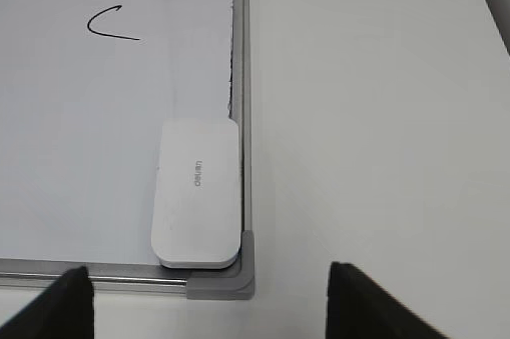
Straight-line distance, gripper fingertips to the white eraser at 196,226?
20.9 centimeters.
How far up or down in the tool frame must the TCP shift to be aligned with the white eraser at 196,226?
8.2 centimeters down.
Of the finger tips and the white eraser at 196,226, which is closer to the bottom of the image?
The finger tips.
